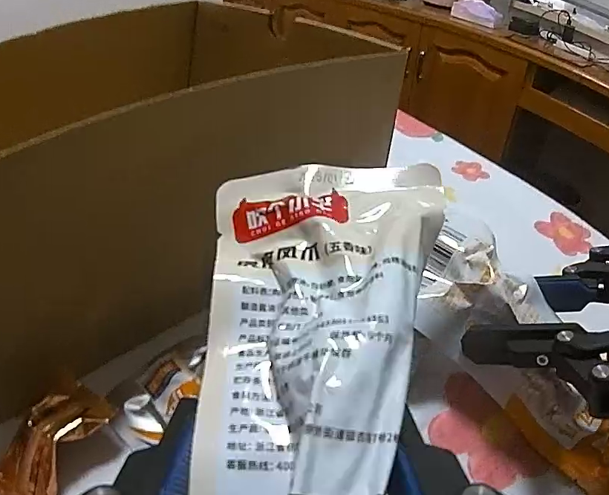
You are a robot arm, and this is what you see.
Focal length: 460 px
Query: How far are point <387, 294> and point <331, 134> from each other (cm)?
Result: I'd say 14.5 centimeters.
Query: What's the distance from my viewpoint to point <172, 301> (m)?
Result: Its depth is about 0.222 meters.
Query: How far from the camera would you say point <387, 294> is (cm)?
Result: About 11.3 centimeters.
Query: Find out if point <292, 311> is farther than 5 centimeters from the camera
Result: Yes
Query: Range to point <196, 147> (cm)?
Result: Roughly 18.0 centimeters.
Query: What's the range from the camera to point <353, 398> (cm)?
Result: 9.4 centimeters from the camera.
